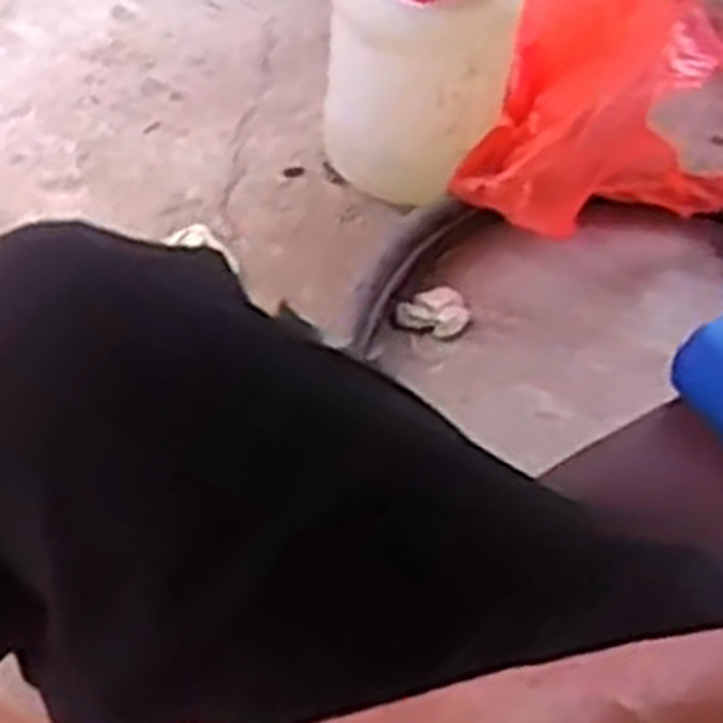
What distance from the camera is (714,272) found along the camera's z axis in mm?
1327

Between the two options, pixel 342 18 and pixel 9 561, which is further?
pixel 342 18

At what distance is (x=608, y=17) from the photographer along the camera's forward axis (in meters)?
1.33

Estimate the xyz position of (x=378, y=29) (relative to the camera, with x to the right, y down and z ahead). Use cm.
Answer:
(1.4, -28.6, 119.9)

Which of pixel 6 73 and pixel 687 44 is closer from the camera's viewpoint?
pixel 687 44

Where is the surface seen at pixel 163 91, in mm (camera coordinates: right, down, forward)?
(-202, -276, 1404)

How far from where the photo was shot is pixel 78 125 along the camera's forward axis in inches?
53.69

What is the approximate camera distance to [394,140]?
1303 millimetres

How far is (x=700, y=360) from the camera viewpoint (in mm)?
723

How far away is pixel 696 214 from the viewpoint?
1.33 m

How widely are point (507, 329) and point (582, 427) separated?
0.393ft

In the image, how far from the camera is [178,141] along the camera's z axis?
4.482 feet

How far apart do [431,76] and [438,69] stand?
11mm

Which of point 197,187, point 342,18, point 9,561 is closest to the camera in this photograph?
point 9,561

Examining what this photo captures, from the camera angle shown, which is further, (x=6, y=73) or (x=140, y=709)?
(x=6, y=73)

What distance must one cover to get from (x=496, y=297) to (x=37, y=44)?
22.39 inches

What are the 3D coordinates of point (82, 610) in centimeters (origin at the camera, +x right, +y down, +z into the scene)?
(-9.6, 8.6, 47.2)

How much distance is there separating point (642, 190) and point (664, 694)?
98.6 cm

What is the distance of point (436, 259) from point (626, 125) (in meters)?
0.20

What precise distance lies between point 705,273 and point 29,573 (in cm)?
96.9

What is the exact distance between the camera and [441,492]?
487mm

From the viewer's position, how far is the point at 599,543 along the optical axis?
49.0 cm

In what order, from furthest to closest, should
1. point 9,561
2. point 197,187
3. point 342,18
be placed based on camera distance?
point 197,187 → point 342,18 → point 9,561
